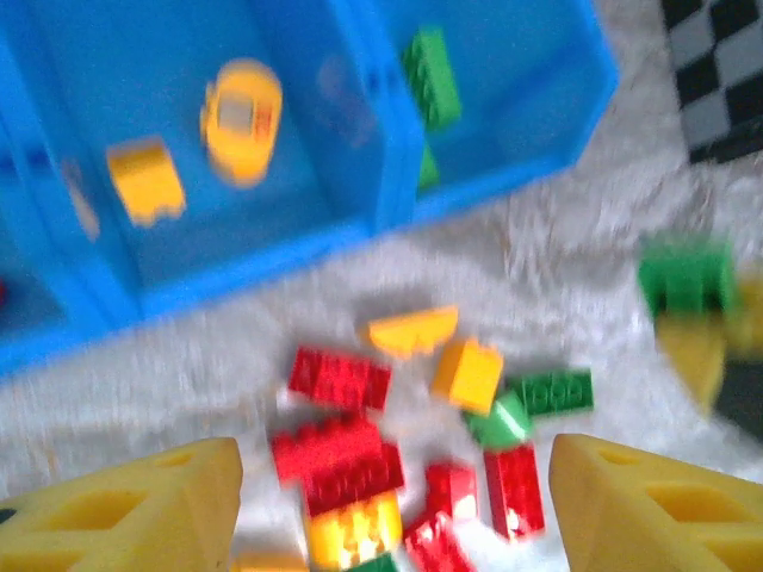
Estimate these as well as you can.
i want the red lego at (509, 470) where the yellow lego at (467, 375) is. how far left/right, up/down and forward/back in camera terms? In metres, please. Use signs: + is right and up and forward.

[-0.033, 0.070, -0.017]

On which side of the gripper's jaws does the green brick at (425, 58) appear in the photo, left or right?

right

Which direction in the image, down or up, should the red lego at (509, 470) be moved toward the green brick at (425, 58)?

up

